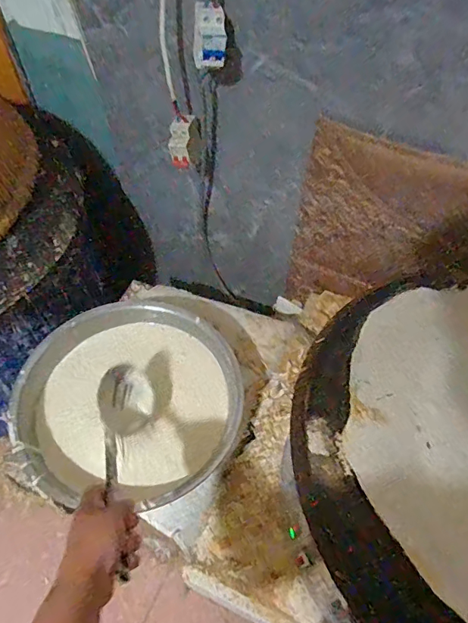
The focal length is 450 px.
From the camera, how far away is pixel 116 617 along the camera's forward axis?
1102 millimetres

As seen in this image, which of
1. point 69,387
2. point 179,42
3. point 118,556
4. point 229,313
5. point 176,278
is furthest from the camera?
point 176,278

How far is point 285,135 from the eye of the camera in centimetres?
77.7

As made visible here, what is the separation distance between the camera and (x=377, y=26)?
585 mm

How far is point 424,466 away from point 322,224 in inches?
20.43

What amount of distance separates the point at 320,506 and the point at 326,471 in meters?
0.04

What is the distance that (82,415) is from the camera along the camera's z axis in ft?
2.67

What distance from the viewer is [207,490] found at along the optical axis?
2.546 feet

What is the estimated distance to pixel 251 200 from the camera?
0.95 meters

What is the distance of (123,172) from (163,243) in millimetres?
208

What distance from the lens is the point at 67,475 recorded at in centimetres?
75.3

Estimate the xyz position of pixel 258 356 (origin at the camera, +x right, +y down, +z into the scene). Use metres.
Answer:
(0.051, 0.095, 0.943)

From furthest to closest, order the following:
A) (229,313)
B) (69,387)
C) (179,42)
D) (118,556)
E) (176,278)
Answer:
(176,278), (229,313), (69,387), (179,42), (118,556)

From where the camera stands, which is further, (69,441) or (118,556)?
(69,441)

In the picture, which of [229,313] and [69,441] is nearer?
[69,441]

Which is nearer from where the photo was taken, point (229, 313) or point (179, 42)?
point (179, 42)

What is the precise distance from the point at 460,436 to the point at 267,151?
567mm

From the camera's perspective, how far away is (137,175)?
1.05 metres

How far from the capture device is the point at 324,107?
70.3cm

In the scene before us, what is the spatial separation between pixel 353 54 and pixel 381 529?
1.983 feet

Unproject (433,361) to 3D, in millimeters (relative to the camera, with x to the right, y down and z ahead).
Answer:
(260, 65, 588)

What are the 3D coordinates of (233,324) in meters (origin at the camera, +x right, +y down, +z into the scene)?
(-0.001, 0.028, 0.974)

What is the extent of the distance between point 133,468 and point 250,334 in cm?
37.1
